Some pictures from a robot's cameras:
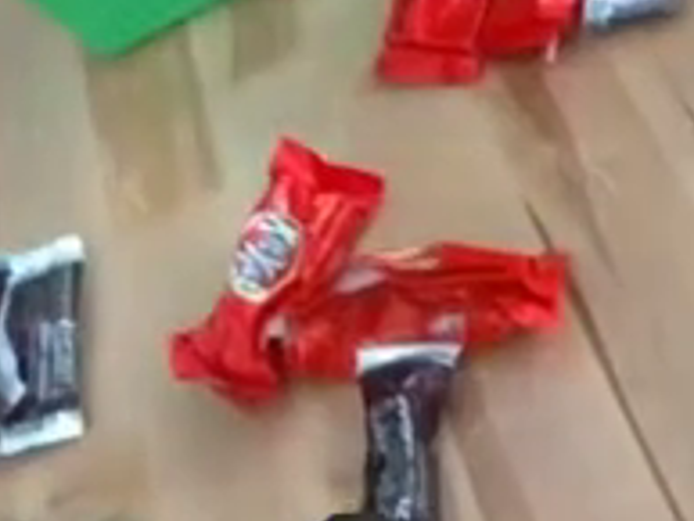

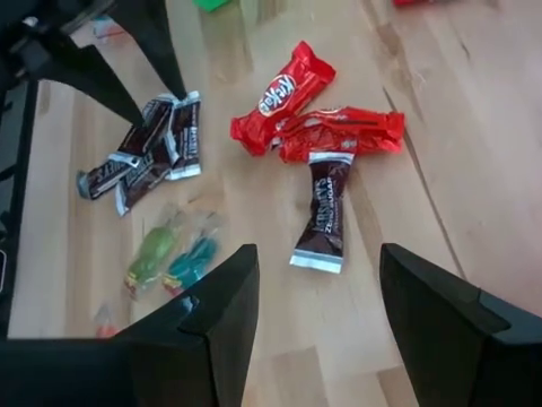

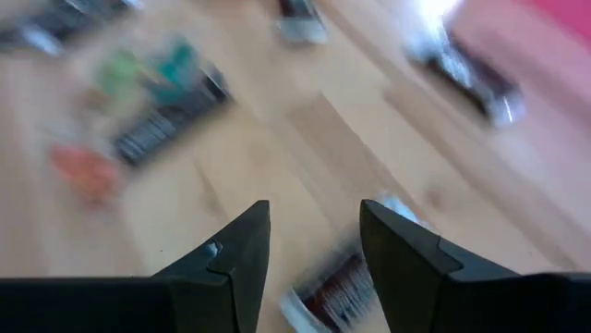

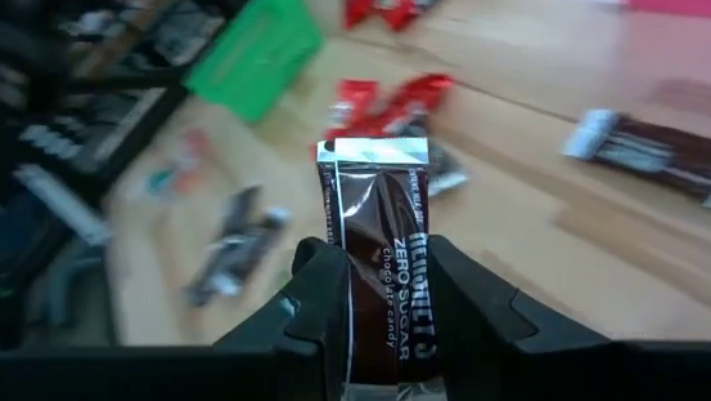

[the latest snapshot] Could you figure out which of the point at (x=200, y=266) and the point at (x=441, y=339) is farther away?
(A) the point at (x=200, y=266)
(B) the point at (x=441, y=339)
(A) the point at (x=200, y=266)
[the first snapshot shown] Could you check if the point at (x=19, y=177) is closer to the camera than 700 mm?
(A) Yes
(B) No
(A) Yes
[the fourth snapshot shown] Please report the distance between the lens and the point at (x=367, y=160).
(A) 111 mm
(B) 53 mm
(A) 111 mm
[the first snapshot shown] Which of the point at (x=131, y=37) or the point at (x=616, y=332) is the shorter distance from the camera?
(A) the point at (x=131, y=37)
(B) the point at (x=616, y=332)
(B) the point at (x=616, y=332)
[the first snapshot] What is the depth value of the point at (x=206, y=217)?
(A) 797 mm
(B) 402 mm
(B) 402 mm
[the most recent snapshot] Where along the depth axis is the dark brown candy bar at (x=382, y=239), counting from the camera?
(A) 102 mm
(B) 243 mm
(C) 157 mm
(A) 102 mm
